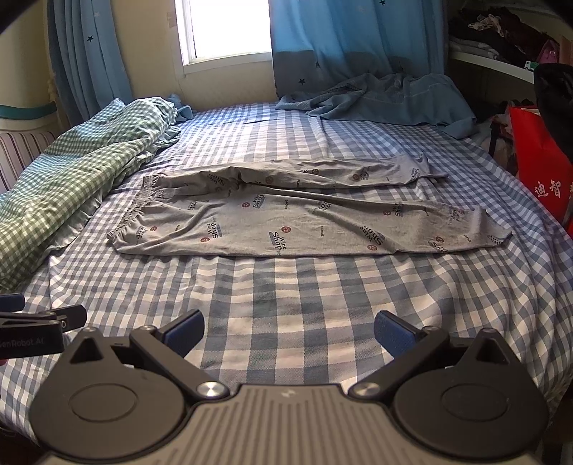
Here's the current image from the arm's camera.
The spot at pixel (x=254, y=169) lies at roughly 56 centimetres from the camera.
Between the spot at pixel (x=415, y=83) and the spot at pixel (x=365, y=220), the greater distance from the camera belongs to the spot at pixel (x=415, y=83).
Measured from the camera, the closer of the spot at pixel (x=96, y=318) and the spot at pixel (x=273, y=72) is the spot at pixel (x=96, y=318).
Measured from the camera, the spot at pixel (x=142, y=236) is 47 centimetres away.
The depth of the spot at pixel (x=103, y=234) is 51 centimetres.
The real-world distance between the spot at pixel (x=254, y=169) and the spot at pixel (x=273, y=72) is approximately 89 centimetres.
